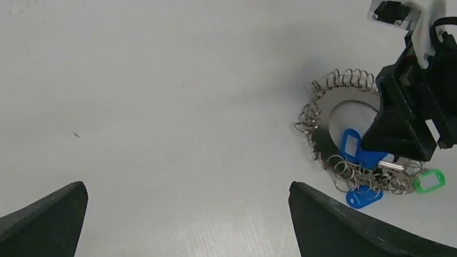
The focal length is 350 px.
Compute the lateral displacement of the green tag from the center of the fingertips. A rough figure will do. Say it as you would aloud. Right: twelve inches.
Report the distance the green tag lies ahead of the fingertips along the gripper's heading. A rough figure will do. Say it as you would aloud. Six inches.
